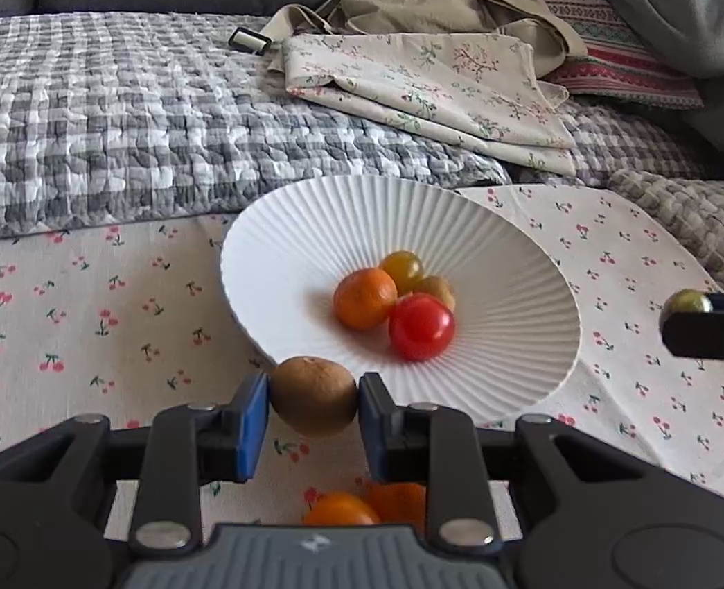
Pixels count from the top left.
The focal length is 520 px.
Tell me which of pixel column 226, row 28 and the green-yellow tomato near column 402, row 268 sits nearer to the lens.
the green-yellow tomato near column 402, row 268
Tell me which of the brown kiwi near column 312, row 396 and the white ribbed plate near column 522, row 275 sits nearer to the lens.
the brown kiwi
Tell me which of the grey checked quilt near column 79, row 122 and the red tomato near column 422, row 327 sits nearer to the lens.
the red tomato
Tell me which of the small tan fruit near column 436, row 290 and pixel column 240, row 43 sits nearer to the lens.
the small tan fruit near column 436, row 290
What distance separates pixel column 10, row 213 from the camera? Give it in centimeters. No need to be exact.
about 29 centimeters
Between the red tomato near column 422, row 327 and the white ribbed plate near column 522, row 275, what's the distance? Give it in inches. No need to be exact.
about 4 inches
